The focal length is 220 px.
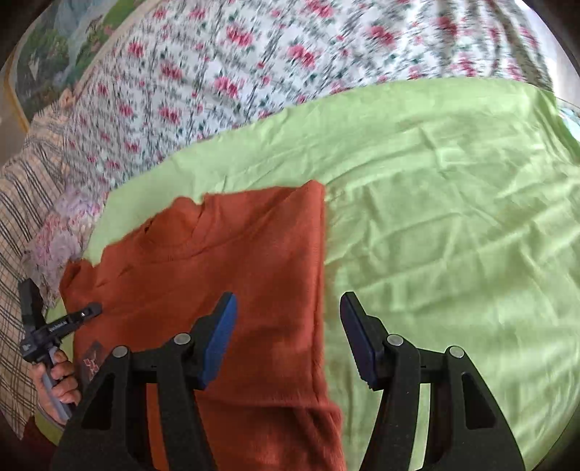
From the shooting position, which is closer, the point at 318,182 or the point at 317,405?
the point at 317,405

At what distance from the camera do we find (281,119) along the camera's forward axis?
1.103ft

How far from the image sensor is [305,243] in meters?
0.192

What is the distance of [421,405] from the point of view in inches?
3.35

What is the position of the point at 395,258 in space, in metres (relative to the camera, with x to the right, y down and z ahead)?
(0.084, 0.016, 0.158)

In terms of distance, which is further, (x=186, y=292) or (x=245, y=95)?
(x=245, y=95)

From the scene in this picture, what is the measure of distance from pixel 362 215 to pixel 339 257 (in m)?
0.047

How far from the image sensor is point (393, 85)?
0.271 metres

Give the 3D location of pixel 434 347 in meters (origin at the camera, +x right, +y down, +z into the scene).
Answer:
(0.092, 0.069, 0.105)

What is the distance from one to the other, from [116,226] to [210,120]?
34.8cm

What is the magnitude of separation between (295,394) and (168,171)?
0.474 m

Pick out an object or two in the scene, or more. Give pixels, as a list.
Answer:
- framed landscape painting (62, 65)

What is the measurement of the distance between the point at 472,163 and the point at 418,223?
0.116 meters

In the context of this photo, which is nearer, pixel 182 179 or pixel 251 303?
pixel 251 303

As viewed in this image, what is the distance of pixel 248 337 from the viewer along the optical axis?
0.510 ft

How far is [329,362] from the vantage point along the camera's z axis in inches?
5.16

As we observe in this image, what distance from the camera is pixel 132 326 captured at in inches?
8.73

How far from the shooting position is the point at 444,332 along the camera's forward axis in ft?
0.350
